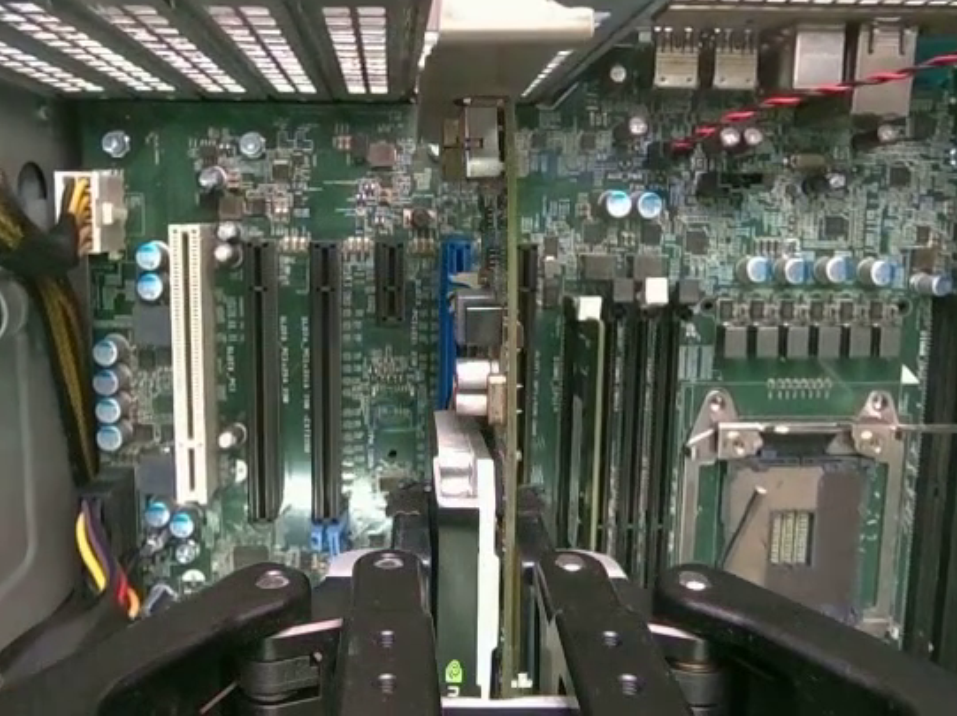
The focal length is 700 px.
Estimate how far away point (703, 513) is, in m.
0.234
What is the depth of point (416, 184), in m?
0.220
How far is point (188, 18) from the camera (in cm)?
12.9
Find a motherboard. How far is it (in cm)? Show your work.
Position in the image: (726, 296)
Edge pixels: (91, 299), (928, 353)
Apparent span = √((928 - 91)² + (353 - 299)²) = 839 px
Actual span ≈ 27.7 cm
Depth = focal length · actual span / apparent span = 700 · 27.7 / 839 = 23.1 cm
